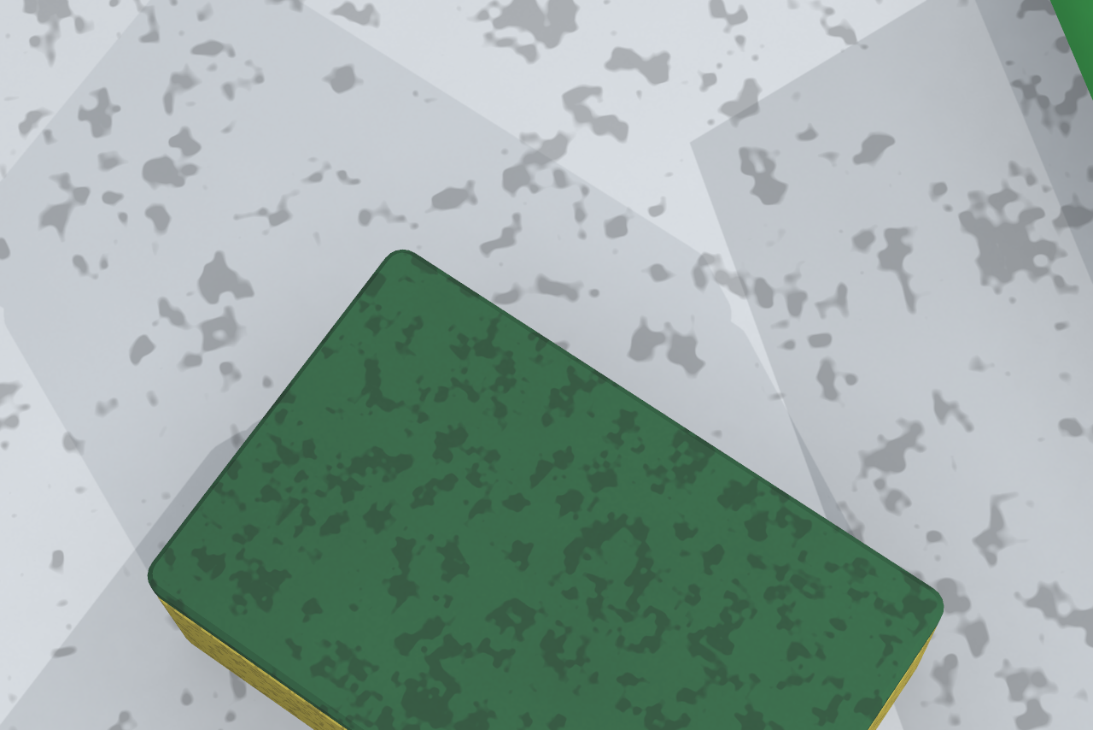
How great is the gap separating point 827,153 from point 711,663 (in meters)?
0.12

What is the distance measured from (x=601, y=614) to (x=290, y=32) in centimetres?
14.2

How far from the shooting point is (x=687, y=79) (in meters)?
0.48

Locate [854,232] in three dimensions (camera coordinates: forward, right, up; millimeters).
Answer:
(472, 57, 24)

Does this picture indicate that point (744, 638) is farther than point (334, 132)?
No

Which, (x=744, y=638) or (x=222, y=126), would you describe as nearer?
(x=744, y=638)

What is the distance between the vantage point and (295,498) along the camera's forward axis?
418 mm

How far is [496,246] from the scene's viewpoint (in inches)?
18.63

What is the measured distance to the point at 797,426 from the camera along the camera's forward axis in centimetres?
46.0

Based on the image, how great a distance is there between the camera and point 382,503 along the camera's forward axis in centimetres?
41.7

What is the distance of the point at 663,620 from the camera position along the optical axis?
410mm

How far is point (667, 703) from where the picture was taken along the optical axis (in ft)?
1.33

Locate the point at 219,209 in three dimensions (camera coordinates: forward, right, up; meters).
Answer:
(0.477, -0.061, 0.029)

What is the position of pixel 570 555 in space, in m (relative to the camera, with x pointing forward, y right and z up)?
(0.414, 0.004, -0.031)

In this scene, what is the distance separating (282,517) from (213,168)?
0.09 m

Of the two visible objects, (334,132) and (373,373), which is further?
(334,132)

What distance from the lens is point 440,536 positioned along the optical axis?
1.362 feet

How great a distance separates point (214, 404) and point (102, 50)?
76 millimetres

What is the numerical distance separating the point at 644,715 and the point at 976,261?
117 mm

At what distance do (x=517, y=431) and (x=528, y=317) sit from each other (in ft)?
0.17

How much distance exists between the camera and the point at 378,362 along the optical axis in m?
0.43
